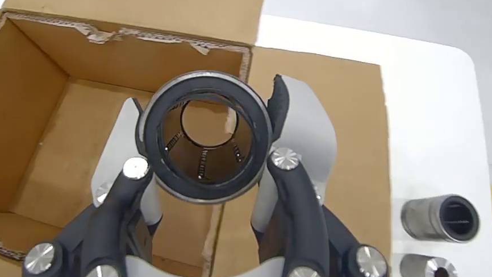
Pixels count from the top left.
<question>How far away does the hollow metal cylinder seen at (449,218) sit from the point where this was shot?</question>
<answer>28.2 centimeters</answer>
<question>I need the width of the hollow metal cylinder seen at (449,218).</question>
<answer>4.8 centimeters</answer>
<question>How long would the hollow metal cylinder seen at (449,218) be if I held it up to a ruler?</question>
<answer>8.1 centimeters</answer>
